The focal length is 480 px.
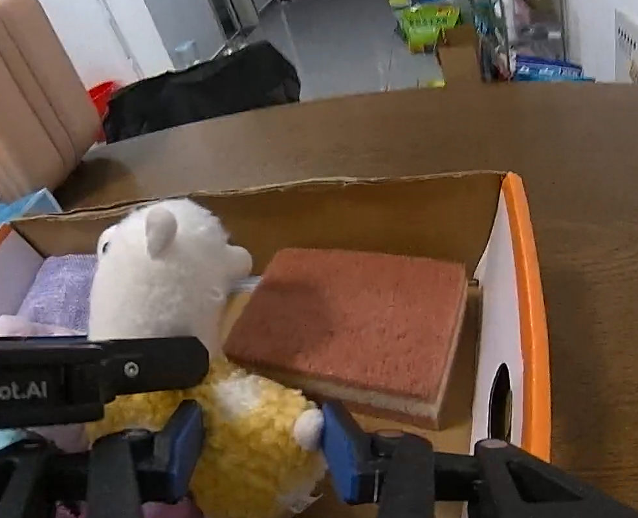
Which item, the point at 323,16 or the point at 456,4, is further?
the point at 323,16

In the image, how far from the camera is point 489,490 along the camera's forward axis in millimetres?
72

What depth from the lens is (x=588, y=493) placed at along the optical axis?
2.60 inches

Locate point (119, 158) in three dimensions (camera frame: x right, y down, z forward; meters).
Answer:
(-0.219, -0.116, 0.496)

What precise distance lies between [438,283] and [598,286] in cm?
9.8

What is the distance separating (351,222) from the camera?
0.234 metres

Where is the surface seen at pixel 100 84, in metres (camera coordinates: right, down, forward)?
(-1.334, -1.130, 2.668)

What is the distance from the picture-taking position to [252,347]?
21.2 cm

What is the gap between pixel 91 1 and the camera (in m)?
2.267

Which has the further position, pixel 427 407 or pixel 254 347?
pixel 254 347

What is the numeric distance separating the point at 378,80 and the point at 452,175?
90.56 inches

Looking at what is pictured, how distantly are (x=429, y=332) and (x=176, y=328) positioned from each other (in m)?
0.102

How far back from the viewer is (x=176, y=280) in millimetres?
165

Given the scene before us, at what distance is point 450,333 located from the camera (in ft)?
0.633

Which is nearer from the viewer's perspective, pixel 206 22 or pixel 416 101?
pixel 416 101

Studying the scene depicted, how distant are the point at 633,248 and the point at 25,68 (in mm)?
529

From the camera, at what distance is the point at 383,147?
370 millimetres
